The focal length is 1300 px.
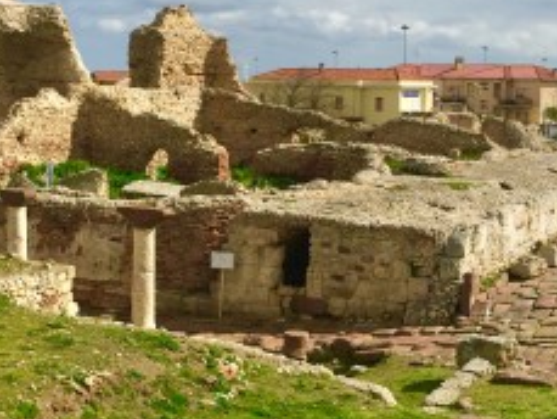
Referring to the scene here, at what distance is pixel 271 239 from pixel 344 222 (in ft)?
4.00

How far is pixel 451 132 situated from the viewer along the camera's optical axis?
33459 mm

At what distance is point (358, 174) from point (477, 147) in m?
9.15

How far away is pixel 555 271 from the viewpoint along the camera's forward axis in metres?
21.7

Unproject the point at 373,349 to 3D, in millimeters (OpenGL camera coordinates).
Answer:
(1157, -1698, -15888)

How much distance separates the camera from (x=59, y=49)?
98.6 feet

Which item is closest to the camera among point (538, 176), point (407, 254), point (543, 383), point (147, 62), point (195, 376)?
point (195, 376)

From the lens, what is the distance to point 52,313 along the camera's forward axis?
13752mm

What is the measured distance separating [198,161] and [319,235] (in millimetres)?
9495

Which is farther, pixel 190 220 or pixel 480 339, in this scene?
pixel 190 220

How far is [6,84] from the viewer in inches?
1183

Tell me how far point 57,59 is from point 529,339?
55.1 feet

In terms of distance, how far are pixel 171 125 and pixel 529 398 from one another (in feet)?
53.6

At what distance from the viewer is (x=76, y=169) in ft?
91.0

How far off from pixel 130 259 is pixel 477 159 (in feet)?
43.9

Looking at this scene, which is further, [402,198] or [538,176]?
[538,176]

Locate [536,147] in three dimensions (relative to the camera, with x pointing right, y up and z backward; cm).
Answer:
(763, 182, -3801)

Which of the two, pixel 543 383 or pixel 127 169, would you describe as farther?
pixel 127 169

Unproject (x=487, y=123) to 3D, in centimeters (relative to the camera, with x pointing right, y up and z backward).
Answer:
(647, 267, -3988)

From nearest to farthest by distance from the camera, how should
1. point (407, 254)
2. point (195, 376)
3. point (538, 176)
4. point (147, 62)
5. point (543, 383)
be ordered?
1. point (195, 376)
2. point (543, 383)
3. point (407, 254)
4. point (538, 176)
5. point (147, 62)

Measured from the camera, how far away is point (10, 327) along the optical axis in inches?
482

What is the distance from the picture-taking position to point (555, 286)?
65.7 ft

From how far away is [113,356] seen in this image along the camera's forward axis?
1148 centimetres
